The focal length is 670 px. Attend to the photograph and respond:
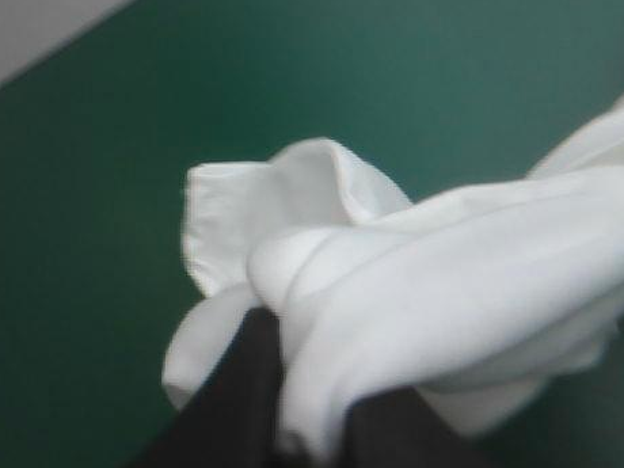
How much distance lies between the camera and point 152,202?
466 mm

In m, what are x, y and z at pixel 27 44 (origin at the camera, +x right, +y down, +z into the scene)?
(-0.235, -0.157, 0.545)

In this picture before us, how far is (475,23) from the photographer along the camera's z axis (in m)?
0.41

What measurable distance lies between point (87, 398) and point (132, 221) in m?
0.12

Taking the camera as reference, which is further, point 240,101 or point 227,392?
point 240,101

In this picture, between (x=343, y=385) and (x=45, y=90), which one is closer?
(x=343, y=385)

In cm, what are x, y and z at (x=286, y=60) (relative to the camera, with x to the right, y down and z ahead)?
(-1.7, -11.9, 45.1)

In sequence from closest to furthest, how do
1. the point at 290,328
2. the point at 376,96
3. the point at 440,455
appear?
the point at 440,455
the point at 290,328
the point at 376,96

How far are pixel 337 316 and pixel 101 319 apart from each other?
15.37 inches

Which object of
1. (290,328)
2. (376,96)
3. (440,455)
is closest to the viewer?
(440,455)

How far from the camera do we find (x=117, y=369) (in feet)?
1.47

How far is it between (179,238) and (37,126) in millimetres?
166

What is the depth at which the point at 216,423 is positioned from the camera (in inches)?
3.20

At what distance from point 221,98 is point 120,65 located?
9.9cm

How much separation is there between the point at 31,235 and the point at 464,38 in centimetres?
33.6

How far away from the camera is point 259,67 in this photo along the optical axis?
45.7 centimetres

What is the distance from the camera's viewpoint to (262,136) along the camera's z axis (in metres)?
0.44

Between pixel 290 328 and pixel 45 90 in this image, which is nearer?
pixel 290 328

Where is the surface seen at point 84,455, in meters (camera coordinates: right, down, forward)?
(-0.145, 0.140, 0.442)

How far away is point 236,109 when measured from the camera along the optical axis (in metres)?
0.46

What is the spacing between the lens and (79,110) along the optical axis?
0.51 m

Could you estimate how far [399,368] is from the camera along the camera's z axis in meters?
0.09

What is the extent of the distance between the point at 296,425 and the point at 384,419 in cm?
1.4
